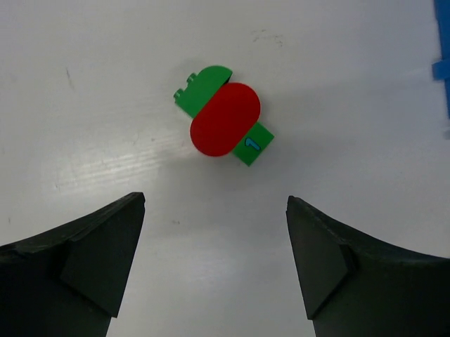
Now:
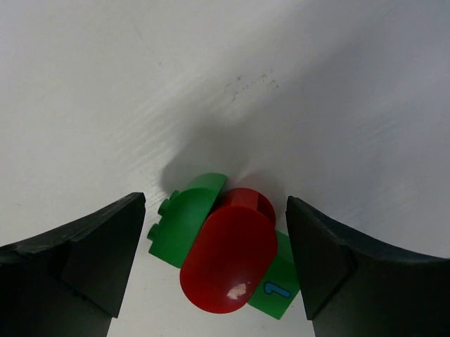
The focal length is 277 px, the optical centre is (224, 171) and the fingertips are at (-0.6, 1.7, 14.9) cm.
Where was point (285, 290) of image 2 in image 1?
[257, 144]
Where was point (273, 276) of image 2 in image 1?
[252, 133]
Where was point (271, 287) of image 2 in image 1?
[249, 141]
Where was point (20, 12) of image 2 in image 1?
out of view
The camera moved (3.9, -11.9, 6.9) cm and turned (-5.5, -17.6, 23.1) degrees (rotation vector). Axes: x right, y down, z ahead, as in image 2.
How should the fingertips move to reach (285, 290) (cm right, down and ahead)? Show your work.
Match in image 1: (257, 144)
Lens distortion: small
Corrected for the turn = (257, 144) rotated by (5.5, 17.6, -23.1) degrees = (328, 84)
Shift in y = 84 - 290 = -206 px
Pixels from centre = 84 - 171 = -87 px
Depth = (focal length * move down - pixels from centre * move ahead) / shift = (277 * (-11.9) - (-87) * 6.9) / (-206) = (-3296.3 - (-600.3)) / (-206) = -2696 / (-206) = 13.1 cm
Right of the camera = (x - centre x) * depth / focal length = (285 - 224) * 13.1 / 277 = 2.9 cm
Down from the camera = (y - centre y) * depth / focal length = (290 - 171) * 13.1 / 277 = 5.6 cm
From the fingertips = (right, down, depth) - fingertips = (2.9, 5.6, 13.1) - (-0.6, 1.7, 14.9) = (3.5, 3.9, -1.8) cm
Is that point where the fingertips would close? maybe
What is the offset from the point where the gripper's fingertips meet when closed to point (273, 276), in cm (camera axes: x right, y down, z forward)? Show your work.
Match in image 1: (252, 133)
Lens distortion: small
Corrected for the turn = (252, 133) rotated by (5.5, 17.6, -23.1) degrees = (317, 75)
Shift in y = 75 - 276 = -201 px
Pixels from centre = 75 - 171 = -96 px
Depth = (focal length * move down - pixels from centre * move ahead) / shift = (277 * (-11.9) - (-96) * 6.9) / (-201) = (-3296.3 - (-662.4)) / (-201) = -2633.9 / (-201) = 13.1 cm
Right of the camera = (x - centre x) * depth / focal length = (273 - 224) * 13.1 / 277 = 2.3 cm
Down from the camera = (y - centre y) * depth / focal length = (276 - 171) * 13.1 / 277 = 5.0 cm
From the fingertips = (right, down, depth) - fingertips = (2.3, 5.0, 13.1) - (-0.6, 1.7, 14.9) = (2.9, 3.3, -1.8) cm
Is that point where the fingertips would close? maybe
